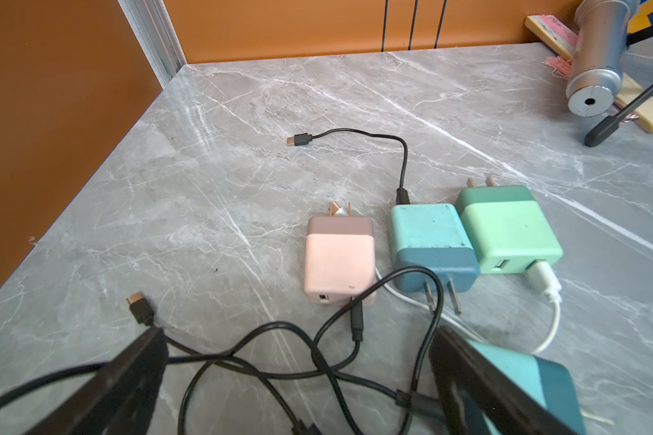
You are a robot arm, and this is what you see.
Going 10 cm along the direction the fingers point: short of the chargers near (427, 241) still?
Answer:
no
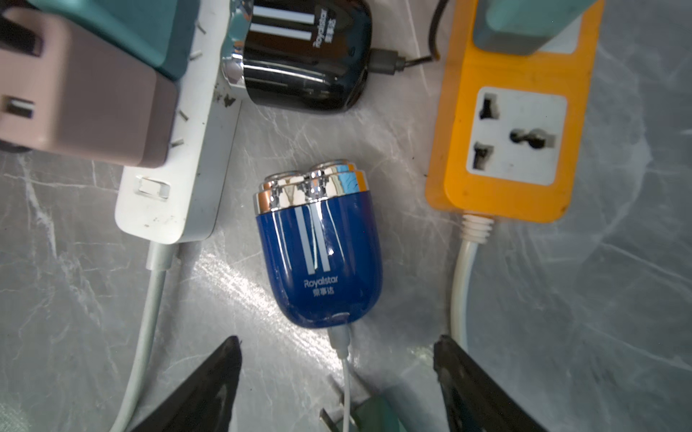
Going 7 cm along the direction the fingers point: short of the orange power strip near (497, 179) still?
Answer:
no
